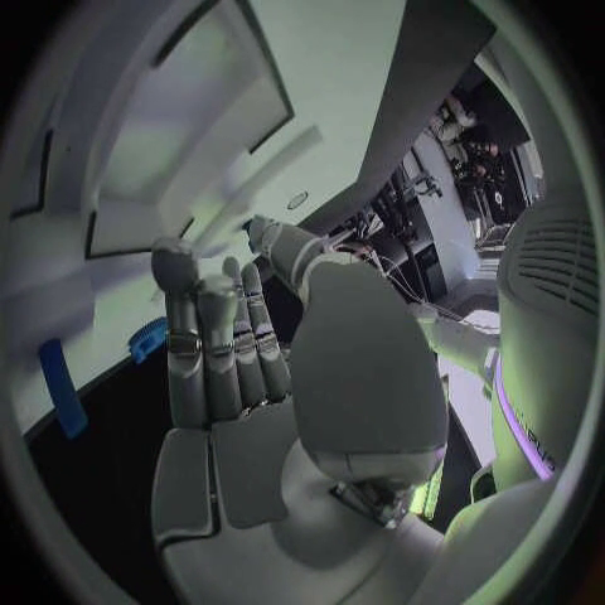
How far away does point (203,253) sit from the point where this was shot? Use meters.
0.122 meters.
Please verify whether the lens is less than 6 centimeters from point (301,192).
No.
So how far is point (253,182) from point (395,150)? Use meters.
0.225 meters.
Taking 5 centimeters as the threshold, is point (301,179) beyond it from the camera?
Yes.
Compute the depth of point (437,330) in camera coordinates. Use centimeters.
37.9 centimeters.
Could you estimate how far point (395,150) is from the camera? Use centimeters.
18.3 centimeters.
